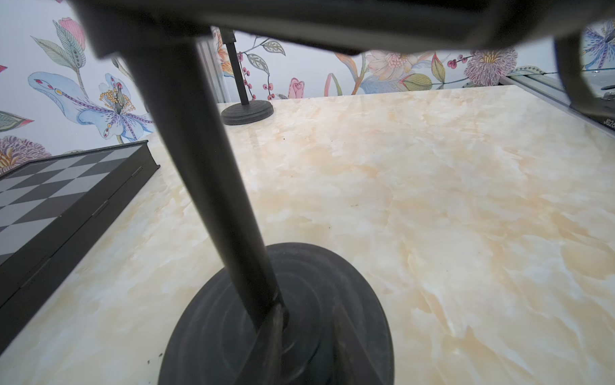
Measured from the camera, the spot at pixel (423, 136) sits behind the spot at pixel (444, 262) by 15.4 centimeters.
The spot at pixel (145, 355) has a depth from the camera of 12.7 centimeters.
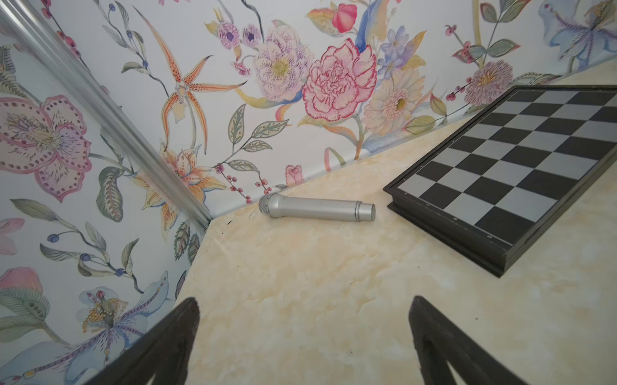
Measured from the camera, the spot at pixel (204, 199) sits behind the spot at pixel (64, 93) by 18.3 centimeters.
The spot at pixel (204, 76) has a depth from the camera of 41.3 centimeters.
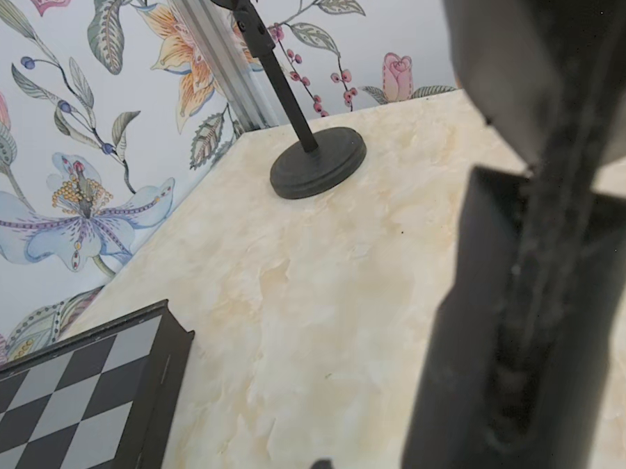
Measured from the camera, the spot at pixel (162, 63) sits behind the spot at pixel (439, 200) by 27.2 centimeters.
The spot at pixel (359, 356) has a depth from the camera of 31.7 centimeters.
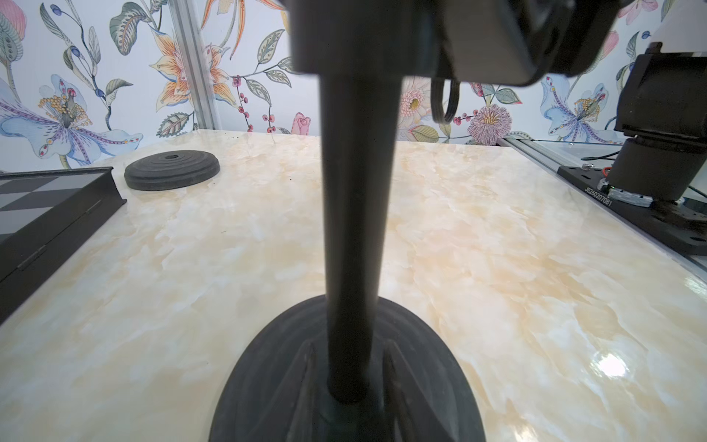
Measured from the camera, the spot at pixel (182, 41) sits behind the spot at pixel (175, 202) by 27.8 centimeters.
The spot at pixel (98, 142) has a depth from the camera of 42.4 centimeters.
